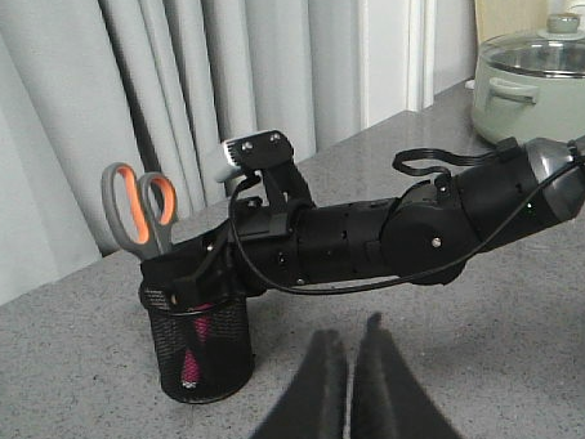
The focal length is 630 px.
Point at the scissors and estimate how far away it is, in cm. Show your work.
Location: (151, 242)
Opposite edges: (139, 178), (139, 258)
Span in pixels = 258 - 178 = 80 px
True span ≈ 6.1 cm
Distance = focal length × true span / span in pixels = 630 × 6.1 / 80 = 48.0 cm
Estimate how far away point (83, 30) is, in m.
0.670
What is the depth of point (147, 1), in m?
0.707
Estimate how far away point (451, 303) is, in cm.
64.5
